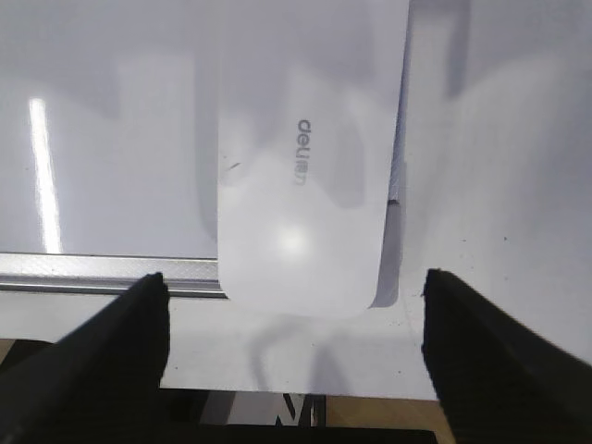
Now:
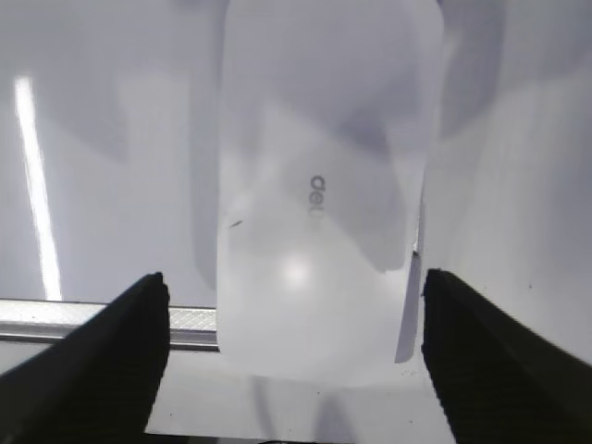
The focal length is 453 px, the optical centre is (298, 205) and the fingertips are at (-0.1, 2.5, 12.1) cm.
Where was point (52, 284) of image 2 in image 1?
[53, 238]
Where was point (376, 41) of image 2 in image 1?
out of view
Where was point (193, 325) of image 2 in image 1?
[198, 275]
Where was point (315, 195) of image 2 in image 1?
[302, 137]
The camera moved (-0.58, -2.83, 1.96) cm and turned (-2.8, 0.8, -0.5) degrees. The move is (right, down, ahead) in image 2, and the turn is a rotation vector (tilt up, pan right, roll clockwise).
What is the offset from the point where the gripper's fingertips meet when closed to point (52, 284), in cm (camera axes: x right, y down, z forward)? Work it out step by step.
Same point in image 1: (53, 238)
Lens distortion: small
Without the rotation = (53, 238) rotated by (2.8, -0.8, 0.5) degrees = (45, 214)
Shift in y = 214 − 284 = -70 px
Pixels from centre = 214 − 205 = 9 px
Depth = (focal length × move down − pixels from centre × move ahead) / shift = (453 × (-2.83) − 9 × 1.96) / (-70) = (-1281.99 − 17.64) / (-70) = -1299.63 / (-70) = 18.6 cm
Right of the camera = (x − centre x) × depth / focal length = (52 − 298) × 18.6 / 453 = -10.1 cm
Down from the camera = (y − centre y) × depth / focal length = (284 − 205) × 18.6 / 453 = 3.2 cm
From the fingertips = (right, down, depth) − fingertips = (-10.1, 3.2, 18.6) − (-0.1, 2.5, 12.1) = (-10.0, 0.7, 6.5) cm
Between the fingers? no
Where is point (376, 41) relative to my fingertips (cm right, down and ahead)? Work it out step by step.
Same point in image 1: out of view, so can't triangulate
Depth by eye ≈ 13.1 cm
Right of the camera = (x − centre x) × depth / focal length = (376 − 298) × 13.1 / 453 = 2.3 cm
Down from the camera = (y − centre y) × depth / focal length = (41 − 205) × 13.1 / 453 = -4.7 cm
From the fingertips = (right, down, depth) − fingertips = (2.3, -4.7, 13.1) − (-0.1, 2.5, 12.1) = (2.4, -7.2, 1.0) cm
Between the fingers? no
